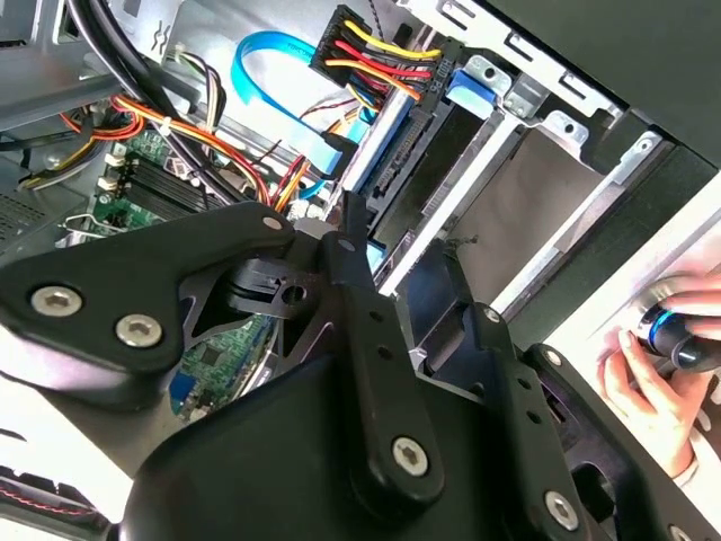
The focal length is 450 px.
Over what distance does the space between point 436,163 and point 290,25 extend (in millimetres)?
179

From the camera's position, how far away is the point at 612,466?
0.091 meters

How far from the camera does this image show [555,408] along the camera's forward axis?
4.22 inches

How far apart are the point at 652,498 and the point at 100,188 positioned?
0.354 m

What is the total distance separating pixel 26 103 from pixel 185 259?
0.634 feet

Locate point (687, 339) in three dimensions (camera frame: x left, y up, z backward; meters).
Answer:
(-0.252, -0.055, -0.338)

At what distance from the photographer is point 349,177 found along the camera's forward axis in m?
0.187

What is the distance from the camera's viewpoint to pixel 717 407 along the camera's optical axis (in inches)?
19.05

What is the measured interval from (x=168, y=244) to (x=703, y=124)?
0.162 m

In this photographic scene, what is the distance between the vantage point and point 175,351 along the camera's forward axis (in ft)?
0.219

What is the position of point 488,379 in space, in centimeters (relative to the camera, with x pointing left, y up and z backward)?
(-2.8, -2.4, -9.5)

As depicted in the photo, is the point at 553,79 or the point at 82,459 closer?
the point at 82,459

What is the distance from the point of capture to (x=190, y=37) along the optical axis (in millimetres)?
296

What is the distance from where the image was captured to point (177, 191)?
0.327 metres

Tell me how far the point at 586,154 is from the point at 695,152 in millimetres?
33

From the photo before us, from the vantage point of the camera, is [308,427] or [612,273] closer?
[308,427]

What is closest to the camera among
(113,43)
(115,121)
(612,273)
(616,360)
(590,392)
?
(590,392)

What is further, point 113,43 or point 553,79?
point 113,43

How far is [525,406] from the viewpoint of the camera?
8.6cm

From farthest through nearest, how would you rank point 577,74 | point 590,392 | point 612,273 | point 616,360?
1. point 616,360
2. point 612,273
3. point 577,74
4. point 590,392

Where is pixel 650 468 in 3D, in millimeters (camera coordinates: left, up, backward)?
(-59, -40, -89)

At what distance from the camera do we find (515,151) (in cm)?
30.2

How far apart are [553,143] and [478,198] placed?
0.275 feet
